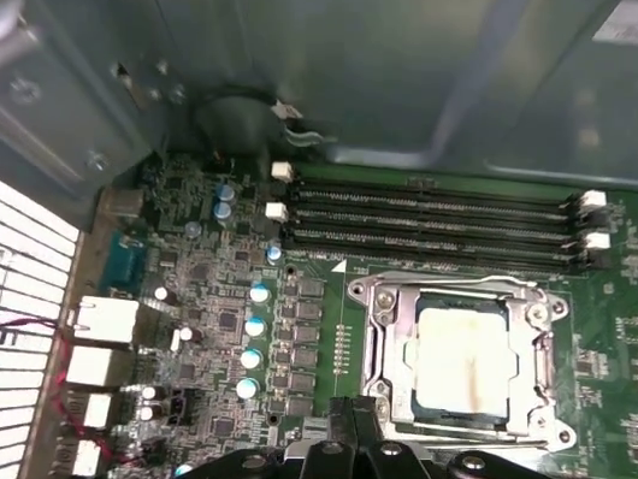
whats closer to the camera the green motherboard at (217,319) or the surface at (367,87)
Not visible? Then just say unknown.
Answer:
the surface at (367,87)
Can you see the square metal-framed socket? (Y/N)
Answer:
Y
